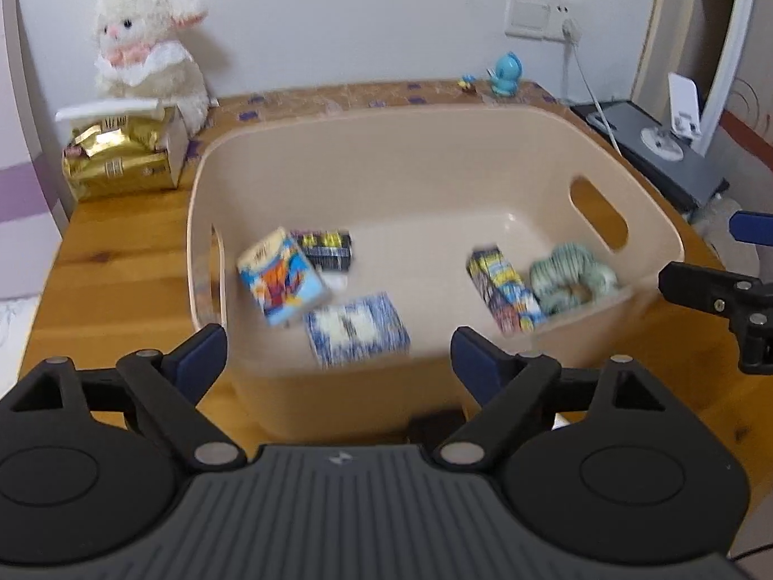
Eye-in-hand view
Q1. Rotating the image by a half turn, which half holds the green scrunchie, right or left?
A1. left

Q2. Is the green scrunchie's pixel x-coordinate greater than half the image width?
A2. yes

